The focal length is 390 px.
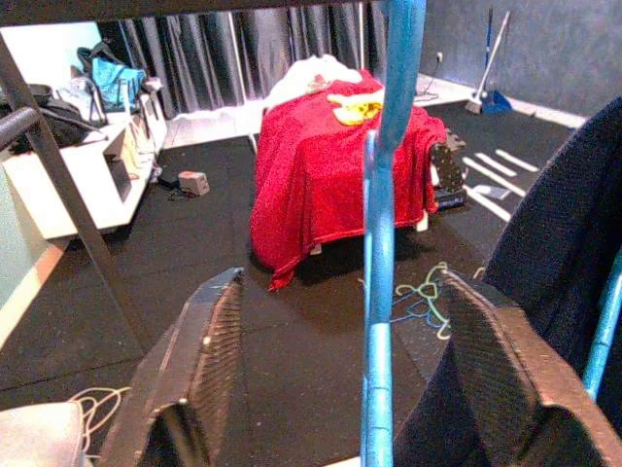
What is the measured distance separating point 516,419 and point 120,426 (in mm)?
69

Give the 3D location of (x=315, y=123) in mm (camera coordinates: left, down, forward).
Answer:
(-11, -362, 1383)

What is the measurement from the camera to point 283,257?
137.5 centimetres

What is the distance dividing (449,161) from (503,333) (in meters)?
1.19

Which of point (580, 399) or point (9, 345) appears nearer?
point (580, 399)

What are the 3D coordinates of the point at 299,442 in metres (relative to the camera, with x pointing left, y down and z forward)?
(0.030, 0.510, 0.928)

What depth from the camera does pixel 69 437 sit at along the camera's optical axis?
0.65 meters

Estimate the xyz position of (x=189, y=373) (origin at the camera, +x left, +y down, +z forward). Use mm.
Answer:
(22, 26, 70)

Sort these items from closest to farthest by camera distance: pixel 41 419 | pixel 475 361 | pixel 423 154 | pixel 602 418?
1. pixel 602 418
2. pixel 475 361
3. pixel 41 419
4. pixel 423 154

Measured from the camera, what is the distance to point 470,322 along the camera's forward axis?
9.1cm

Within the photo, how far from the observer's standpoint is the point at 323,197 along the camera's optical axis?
48.26 inches

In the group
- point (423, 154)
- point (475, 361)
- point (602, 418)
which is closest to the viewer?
point (602, 418)

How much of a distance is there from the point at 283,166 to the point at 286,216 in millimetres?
171

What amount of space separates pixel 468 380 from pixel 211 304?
6.1 cm

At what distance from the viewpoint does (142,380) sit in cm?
7.0

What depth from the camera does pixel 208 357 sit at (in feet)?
0.25

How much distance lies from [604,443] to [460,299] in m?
0.04

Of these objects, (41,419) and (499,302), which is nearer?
(499,302)

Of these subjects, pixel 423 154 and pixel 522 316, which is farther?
pixel 423 154

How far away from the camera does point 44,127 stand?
0.42 m

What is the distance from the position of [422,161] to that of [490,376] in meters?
1.20

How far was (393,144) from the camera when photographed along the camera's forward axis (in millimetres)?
123

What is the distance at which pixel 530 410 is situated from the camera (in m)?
0.07
